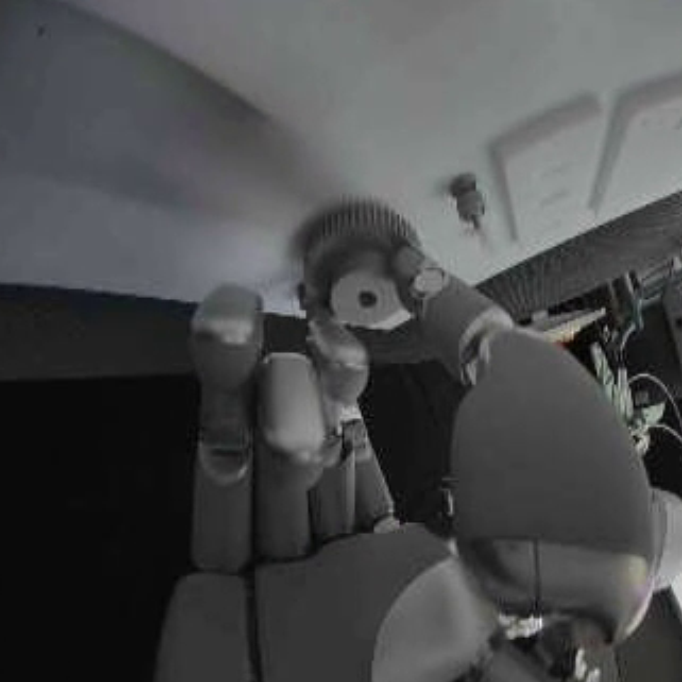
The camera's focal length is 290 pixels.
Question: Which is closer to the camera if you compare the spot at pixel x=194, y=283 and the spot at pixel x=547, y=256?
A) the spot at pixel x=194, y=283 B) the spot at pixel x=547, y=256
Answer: A

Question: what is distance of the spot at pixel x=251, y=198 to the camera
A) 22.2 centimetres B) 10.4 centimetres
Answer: B

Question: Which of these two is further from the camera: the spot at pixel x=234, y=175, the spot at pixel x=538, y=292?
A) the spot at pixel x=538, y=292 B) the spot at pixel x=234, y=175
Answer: A

